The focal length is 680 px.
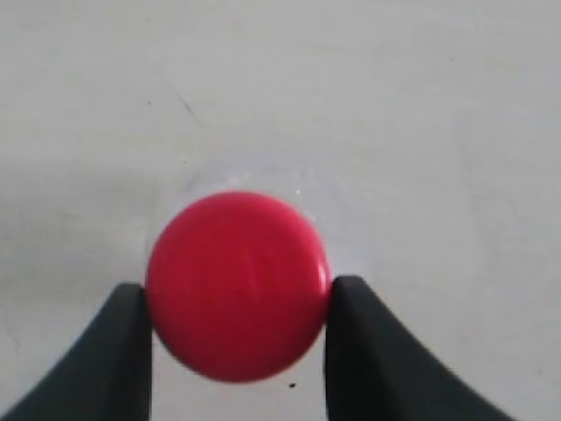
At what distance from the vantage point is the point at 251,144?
0.382 meters

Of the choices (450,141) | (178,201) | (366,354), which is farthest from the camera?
(450,141)

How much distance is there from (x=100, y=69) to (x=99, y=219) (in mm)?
97

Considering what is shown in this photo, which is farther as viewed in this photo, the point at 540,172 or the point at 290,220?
the point at 540,172

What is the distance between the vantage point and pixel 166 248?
0.371 feet

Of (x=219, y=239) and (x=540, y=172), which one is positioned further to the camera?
(x=540, y=172)

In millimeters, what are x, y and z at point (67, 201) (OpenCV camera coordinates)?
(-108, -4, 344)

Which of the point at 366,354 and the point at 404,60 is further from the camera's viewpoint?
the point at 404,60

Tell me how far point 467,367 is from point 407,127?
14.0 cm

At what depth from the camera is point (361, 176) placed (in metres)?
0.387

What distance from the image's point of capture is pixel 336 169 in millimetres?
386

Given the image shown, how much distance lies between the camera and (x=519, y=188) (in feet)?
1.329

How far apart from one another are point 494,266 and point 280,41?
182mm

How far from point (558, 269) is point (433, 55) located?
0.152m

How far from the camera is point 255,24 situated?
16.78 inches

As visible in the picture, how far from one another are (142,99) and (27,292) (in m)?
0.125

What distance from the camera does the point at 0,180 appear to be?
342mm

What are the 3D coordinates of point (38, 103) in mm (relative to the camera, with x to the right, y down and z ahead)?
(-133, -58, 367)

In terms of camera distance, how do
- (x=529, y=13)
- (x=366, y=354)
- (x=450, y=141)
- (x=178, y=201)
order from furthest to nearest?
(x=529, y=13), (x=450, y=141), (x=178, y=201), (x=366, y=354)

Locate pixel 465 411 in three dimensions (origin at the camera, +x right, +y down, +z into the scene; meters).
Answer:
(0.021, 0.022, 0.081)

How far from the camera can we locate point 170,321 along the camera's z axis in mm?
112

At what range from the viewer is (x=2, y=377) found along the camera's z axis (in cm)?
30.1

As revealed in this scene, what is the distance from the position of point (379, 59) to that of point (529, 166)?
110mm
